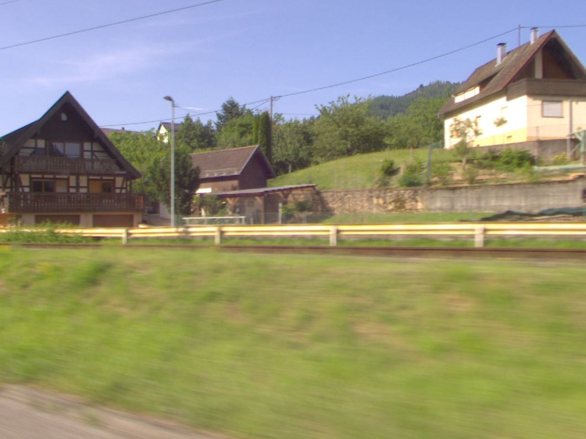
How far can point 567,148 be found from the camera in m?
38.1

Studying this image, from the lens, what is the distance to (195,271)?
731 cm

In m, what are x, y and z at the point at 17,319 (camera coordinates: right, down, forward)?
(-3.32, 1.15, 6.34)

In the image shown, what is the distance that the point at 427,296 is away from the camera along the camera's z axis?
5723mm

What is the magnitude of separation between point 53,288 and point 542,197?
100 feet

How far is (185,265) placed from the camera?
7625 millimetres

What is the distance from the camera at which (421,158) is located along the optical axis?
43.2 metres

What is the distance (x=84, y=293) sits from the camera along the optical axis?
7.43 metres

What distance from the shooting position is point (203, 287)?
6.76 m

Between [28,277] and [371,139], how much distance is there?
50993 millimetres

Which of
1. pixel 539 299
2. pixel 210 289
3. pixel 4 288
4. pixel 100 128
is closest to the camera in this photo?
pixel 539 299

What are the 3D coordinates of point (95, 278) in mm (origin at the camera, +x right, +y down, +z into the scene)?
(-2917, 849, 7821)

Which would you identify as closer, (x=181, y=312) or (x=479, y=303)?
(x=479, y=303)

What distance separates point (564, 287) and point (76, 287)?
20.3 feet

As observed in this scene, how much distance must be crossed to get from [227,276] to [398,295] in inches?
85.5

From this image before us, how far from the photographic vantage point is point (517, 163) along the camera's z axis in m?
38.0

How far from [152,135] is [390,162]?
124ft

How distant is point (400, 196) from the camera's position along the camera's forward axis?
115 ft

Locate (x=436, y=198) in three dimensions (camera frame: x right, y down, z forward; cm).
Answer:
(888, -125, 3417)

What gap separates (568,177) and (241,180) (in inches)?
807

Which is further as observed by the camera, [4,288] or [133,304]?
[4,288]

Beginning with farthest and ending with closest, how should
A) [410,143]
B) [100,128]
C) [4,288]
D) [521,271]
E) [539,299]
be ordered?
[410,143], [100,128], [4,288], [521,271], [539,299]

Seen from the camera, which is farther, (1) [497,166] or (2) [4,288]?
(1) [497,166]
